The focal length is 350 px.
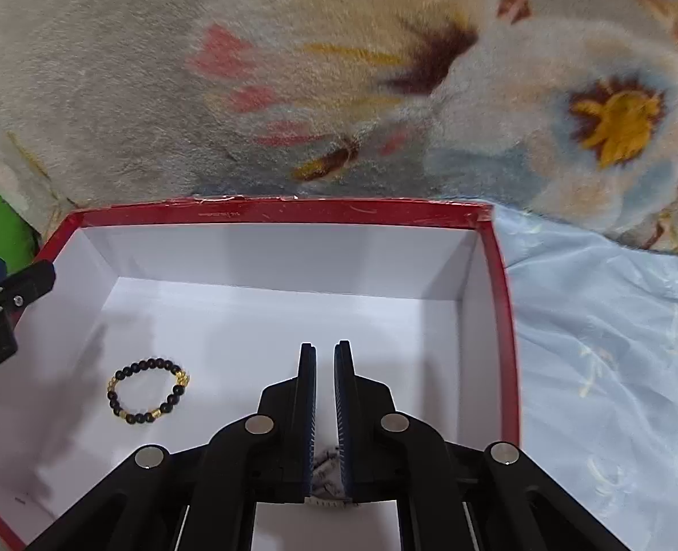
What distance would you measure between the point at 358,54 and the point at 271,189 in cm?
13.1

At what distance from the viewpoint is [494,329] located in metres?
0.153

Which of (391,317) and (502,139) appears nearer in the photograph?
(502,139)

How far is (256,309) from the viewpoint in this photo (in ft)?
0.866

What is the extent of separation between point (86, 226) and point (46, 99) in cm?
11.9

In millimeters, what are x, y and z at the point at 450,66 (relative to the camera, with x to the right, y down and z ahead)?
(60, -109, 157)

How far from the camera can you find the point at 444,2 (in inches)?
4.96

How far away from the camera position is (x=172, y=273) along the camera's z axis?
0.923 ft

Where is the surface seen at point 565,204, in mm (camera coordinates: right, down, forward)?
(160, -49, 210)

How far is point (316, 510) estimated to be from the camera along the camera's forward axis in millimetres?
172

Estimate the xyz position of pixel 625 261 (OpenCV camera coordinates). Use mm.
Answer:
(215, -9, 200)

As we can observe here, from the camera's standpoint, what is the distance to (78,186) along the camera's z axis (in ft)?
0.860

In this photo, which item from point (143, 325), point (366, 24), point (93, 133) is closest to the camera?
point (366, 24)

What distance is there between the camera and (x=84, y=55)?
0.526 ft

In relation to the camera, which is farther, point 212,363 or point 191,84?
point 212,363

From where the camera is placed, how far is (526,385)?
7.67 inches

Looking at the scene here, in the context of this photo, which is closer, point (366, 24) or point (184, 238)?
point (366, 24)

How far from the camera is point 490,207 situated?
0.575 ft

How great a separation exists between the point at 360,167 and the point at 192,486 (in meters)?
0.210

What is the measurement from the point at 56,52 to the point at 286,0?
7.01 inches

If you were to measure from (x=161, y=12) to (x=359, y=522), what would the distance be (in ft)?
1.017

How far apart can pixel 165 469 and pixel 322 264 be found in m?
0.183

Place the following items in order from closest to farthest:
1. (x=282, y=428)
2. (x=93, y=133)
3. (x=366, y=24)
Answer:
(x=282, y=428) → (x=366, y=24) → (x=93, y=133)
